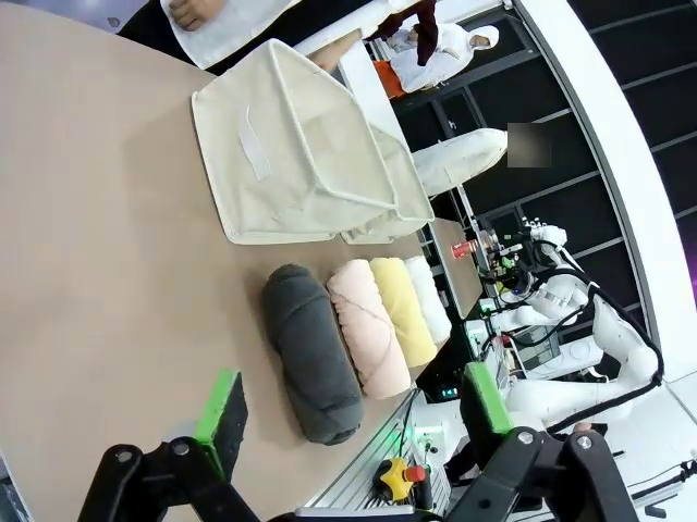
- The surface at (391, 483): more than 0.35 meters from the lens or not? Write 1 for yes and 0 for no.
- 1
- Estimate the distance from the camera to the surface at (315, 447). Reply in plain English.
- 0.451 meters.
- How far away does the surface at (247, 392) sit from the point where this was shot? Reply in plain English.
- It's about 0.390 meters away.
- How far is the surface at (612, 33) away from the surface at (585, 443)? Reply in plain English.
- approx 5.378 meters
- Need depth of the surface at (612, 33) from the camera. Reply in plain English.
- It's 3.391 meters away.
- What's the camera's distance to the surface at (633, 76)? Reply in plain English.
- The depth is 3.383 meters.
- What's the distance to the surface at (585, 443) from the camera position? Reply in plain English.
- The camera is 0.092 meters from the surface at (585, 443).
